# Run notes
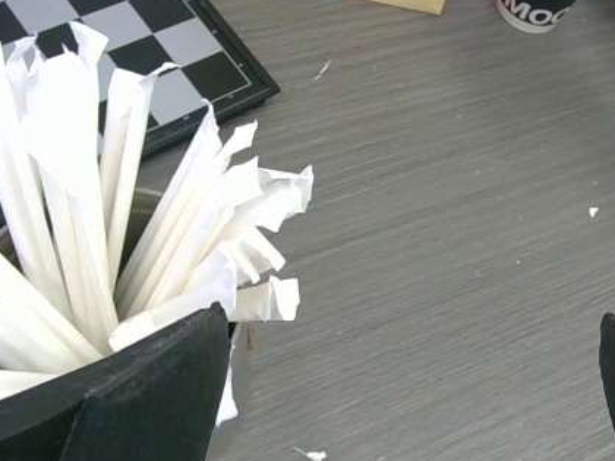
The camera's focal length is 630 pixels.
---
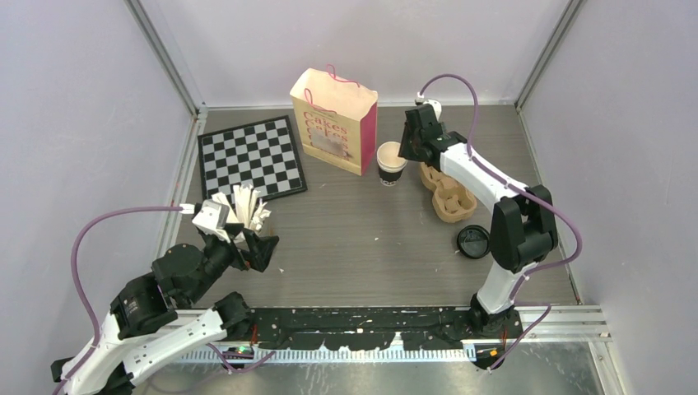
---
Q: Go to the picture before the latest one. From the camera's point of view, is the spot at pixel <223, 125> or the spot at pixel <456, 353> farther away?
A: Given the spot at pixel <456, 353> and the spot at pixel <223, 125>, the farther one from the lens is the spot at pixel <223, 125>.
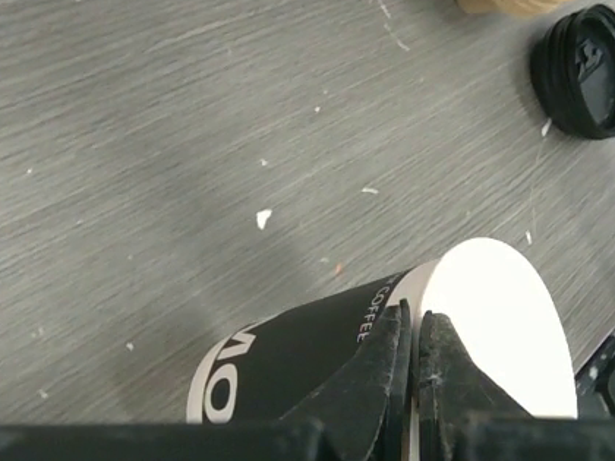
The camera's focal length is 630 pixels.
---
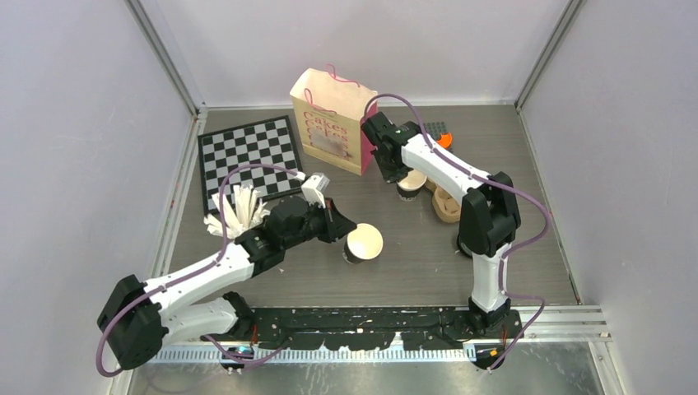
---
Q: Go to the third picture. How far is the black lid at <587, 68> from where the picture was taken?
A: The distance from the camera to the black lid at <587, 68> comes out to 416 mm.
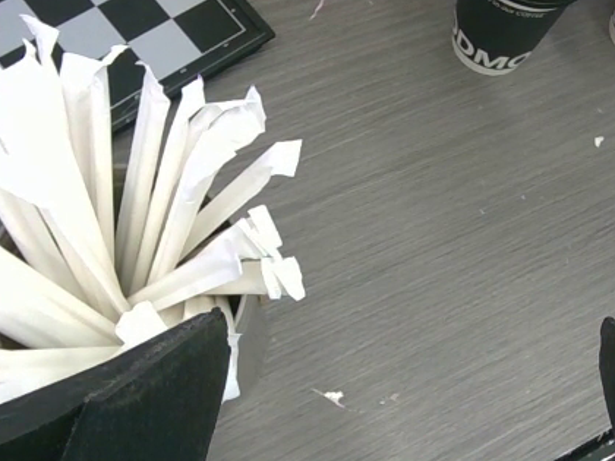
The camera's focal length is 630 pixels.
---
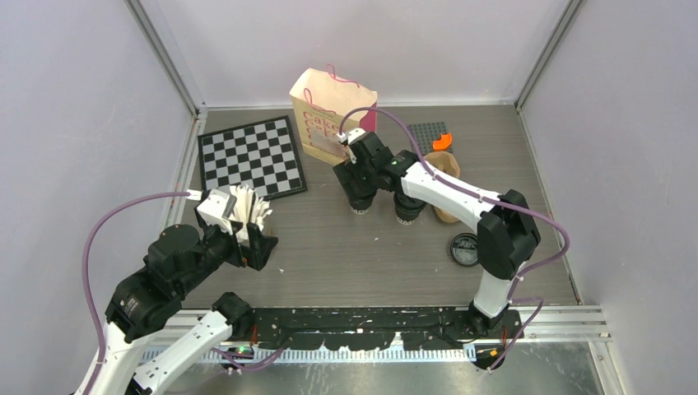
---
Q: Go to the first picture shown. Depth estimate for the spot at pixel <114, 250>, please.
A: The spot at pixel <114, 250> appears at a camera distance of 274 mm.
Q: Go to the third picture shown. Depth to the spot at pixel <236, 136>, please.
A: In camera coordinates, the spot at pixel <236, 136> has a depth of 312 mm.
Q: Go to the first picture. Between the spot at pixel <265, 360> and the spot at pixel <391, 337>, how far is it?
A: The spot at pixel <391, 337> and the spot at pixel <265, 360> are 83 mm apart.
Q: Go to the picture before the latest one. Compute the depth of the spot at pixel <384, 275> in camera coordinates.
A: The range from the camera to the spot at pixel <384, 275> is 431 mm.
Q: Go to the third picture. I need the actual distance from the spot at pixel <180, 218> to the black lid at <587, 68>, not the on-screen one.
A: The actual distance between the spot at pixel <180, 218> and the black lid at <587, 68> is close to 297 mm.
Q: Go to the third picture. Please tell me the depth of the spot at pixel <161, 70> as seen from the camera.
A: Along the camera's viewing axis, the spot at pixel <161, 70> is 301 mm out.
